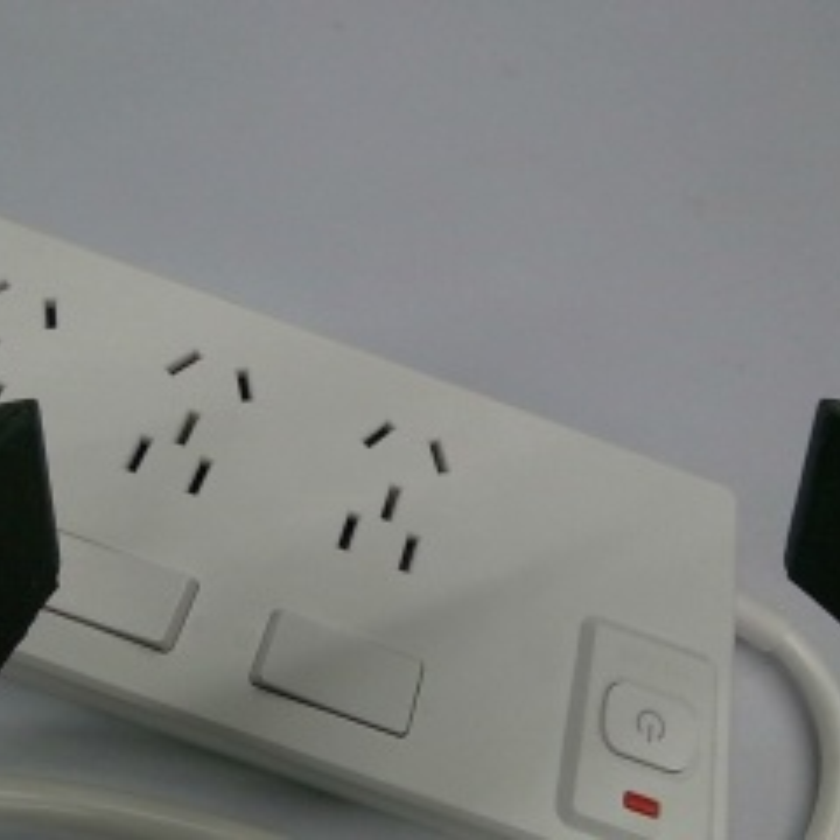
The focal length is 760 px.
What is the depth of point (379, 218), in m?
0.224
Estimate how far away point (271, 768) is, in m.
0.140
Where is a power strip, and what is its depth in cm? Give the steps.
Location: (393, 596)
Opposite edges: (141, 718), (282, 326)
Size in the image = √((282 - 141)² + (718 - 326)²) = 417 px
Physical size ≈ 8.5 cm
Depth = focal length × physical size / size in the image = 760 × 8.5 / 417 = 15.5 cm
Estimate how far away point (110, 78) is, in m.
0.231
